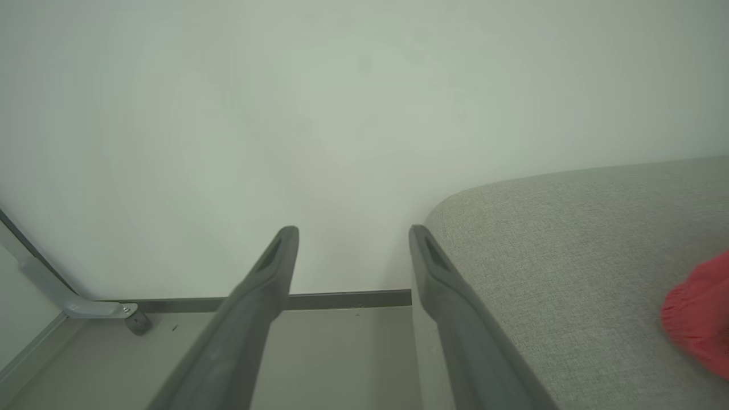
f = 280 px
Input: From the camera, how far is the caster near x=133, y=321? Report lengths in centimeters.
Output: 66.5
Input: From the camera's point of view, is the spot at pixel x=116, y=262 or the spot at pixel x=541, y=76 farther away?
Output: spot at pixel x=116, y=262
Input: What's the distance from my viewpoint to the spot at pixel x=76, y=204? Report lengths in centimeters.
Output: 55.0
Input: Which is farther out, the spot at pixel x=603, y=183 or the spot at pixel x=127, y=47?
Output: spot at pixel x=127, y=47
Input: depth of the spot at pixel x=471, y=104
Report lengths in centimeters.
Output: 37.5
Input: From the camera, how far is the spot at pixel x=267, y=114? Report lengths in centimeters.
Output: 41.3
